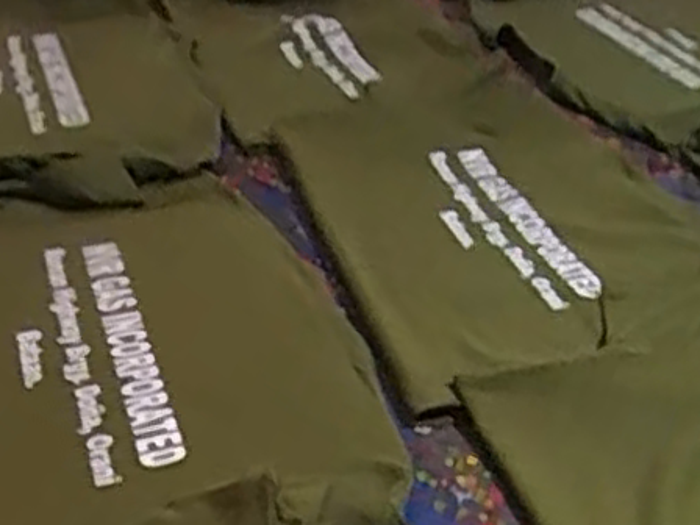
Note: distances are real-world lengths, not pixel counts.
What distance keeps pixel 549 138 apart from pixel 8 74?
0.601m

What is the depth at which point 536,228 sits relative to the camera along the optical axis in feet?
3.015

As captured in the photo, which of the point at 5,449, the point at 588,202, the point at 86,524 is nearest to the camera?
the point at 86,524

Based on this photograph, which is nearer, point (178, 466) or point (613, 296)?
point (178, 466)

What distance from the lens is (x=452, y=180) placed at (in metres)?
1.015

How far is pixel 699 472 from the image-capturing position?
676mm

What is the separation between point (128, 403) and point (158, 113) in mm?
524

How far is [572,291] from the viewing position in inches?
32.97

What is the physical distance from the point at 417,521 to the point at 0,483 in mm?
263

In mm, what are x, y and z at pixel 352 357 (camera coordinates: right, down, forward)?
(2, 71, 752)

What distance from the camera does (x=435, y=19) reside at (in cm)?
133.4

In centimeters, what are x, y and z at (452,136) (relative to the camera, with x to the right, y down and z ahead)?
(11.3, -13.9, 110.1)

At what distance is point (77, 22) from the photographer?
127.1 cm

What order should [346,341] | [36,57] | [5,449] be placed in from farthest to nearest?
[36,57] > [346,341] > [5,449]

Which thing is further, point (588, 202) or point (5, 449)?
point (588, 202)

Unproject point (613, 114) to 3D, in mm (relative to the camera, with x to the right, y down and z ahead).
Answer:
(310, -174, 1170)

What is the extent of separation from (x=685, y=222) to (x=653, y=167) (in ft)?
0.420

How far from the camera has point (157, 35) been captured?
1.221 metres

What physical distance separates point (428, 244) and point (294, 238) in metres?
0.130

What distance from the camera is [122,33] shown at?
1.233 m

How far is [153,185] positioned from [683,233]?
1.606 ft

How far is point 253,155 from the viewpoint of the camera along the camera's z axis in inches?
40.13

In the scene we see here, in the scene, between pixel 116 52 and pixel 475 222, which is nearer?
pixel 475 222
